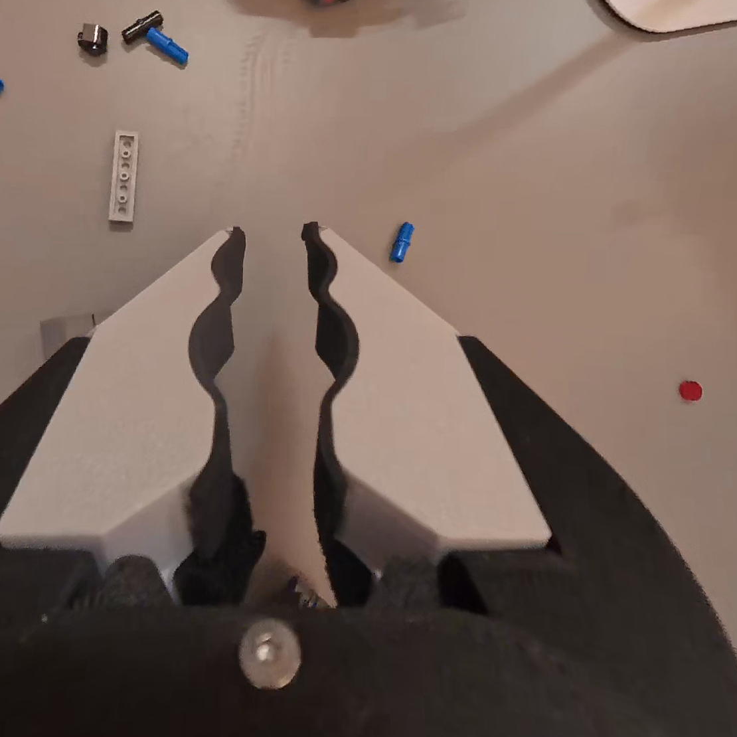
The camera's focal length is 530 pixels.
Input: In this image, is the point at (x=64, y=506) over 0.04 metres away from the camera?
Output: Yes
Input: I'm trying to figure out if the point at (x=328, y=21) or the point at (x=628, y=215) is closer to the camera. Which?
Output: The point at (x=328, y=21)
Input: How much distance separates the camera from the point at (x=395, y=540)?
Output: Approx. 0.073 metres
